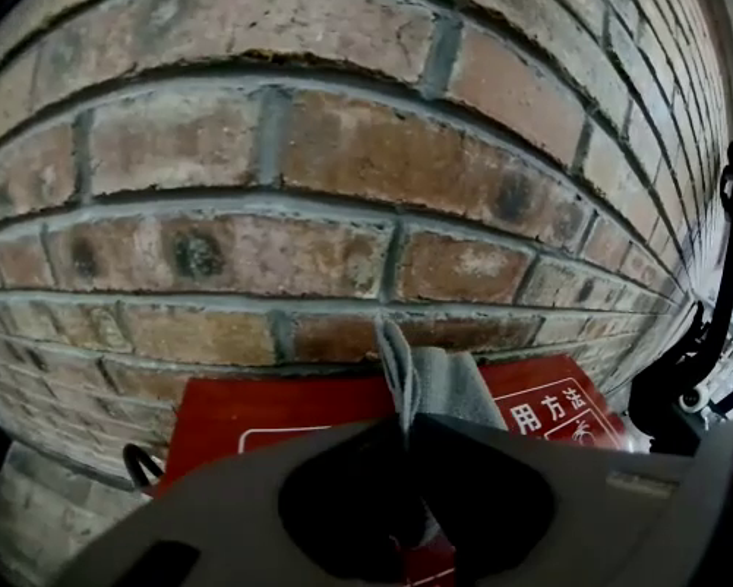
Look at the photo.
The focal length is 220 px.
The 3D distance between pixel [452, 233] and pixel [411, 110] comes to 7.1 cm.
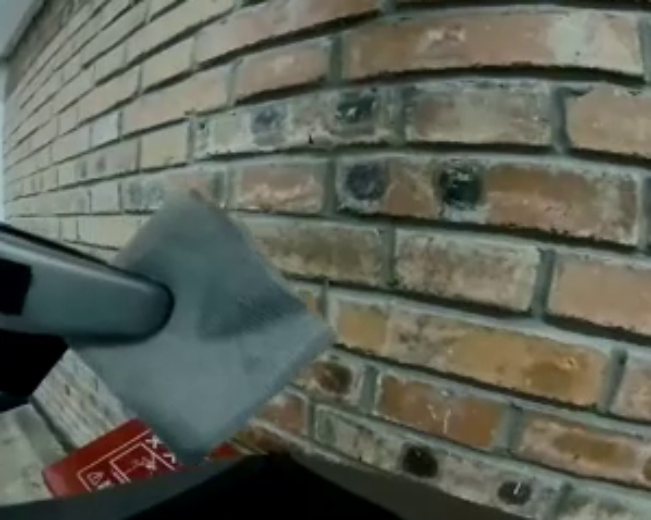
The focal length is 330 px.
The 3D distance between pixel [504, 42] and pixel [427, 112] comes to 8.0 cm.
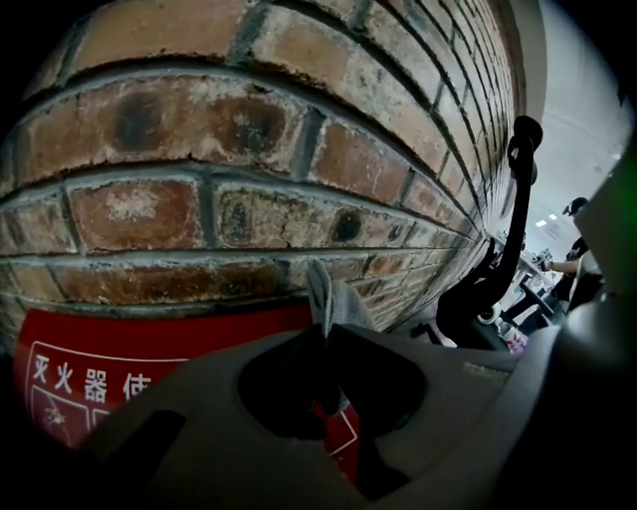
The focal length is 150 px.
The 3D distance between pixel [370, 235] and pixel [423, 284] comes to 49.2 cm.
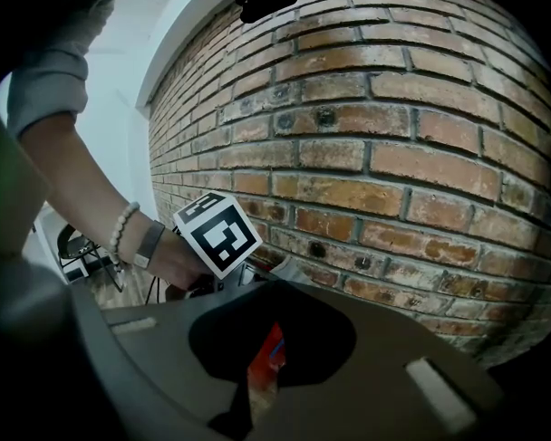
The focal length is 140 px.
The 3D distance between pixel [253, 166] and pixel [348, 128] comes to 20.3 cm.
